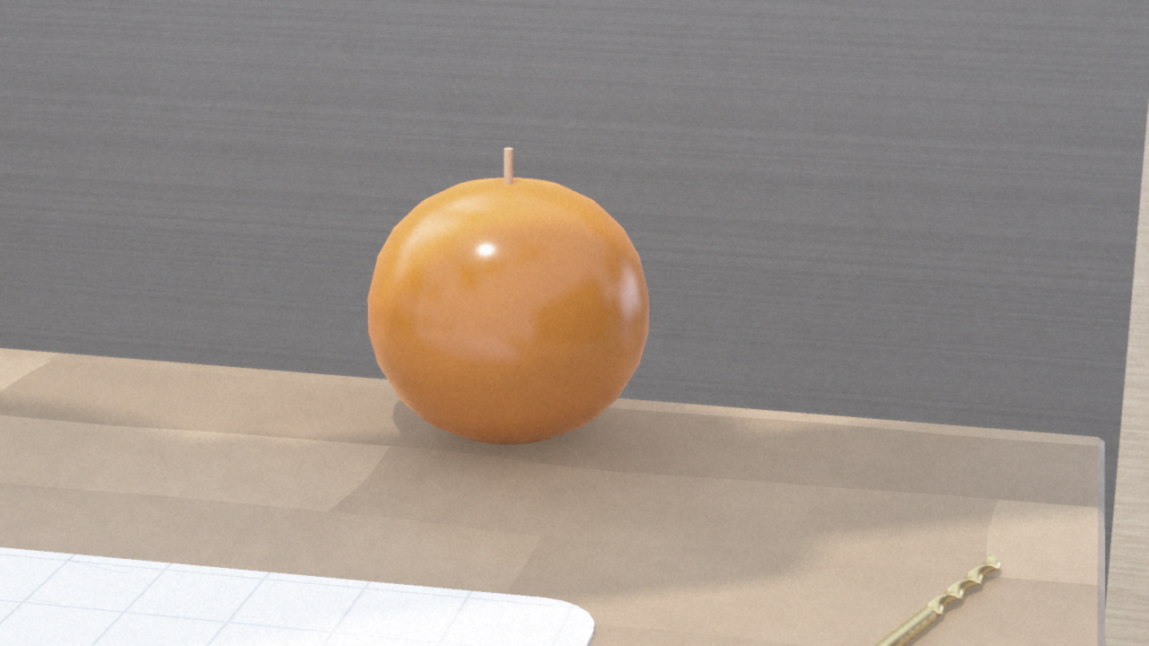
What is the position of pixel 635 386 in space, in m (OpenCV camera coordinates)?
(0.024, 0.024, 0.853)

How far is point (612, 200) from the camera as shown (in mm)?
834

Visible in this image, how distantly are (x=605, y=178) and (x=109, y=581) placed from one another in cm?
33.9

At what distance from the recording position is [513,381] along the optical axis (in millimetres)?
603

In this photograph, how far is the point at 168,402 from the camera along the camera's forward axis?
2.204 ft

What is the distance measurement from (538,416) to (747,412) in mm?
83

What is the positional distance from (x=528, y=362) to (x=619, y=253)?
4.3cm

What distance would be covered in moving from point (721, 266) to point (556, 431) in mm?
223

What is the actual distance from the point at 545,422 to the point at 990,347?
0.260 m

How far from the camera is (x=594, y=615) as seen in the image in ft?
1.728

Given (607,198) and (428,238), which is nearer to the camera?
(428,238)

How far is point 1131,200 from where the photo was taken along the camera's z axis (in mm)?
791

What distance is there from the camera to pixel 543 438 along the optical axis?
2.057 ft

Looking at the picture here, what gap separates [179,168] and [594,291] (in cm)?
31.4

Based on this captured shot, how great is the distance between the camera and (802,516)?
588 mm

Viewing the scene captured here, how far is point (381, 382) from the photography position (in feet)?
2.268

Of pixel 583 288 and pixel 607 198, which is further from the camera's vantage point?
pixel 607 198

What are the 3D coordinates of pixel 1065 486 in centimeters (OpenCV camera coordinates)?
(13.5, 4.5, 61.0)

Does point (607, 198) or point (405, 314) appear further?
point (607, 198)

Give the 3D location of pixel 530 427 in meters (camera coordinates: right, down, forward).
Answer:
(-0.012, 0.029, 0.616)

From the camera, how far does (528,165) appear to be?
83.7cm
